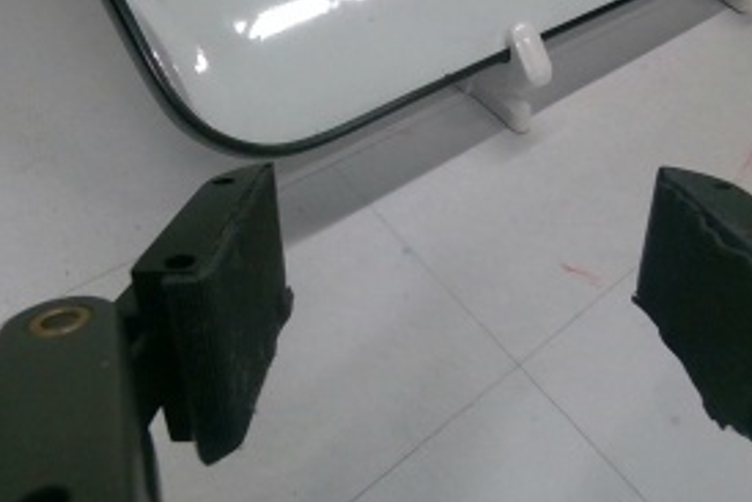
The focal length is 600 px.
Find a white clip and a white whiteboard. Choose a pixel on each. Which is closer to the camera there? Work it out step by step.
White clip: pixel (498, 86), depth ~ 22.2 cm
White whiteboard: pixel (297, 28), depth ~ 16.6 cm
Comparison: 16.6 < 22.2
Closer to the camera: white whiteboard
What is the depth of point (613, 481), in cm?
15.9
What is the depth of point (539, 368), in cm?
17.4
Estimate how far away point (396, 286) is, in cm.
18.2
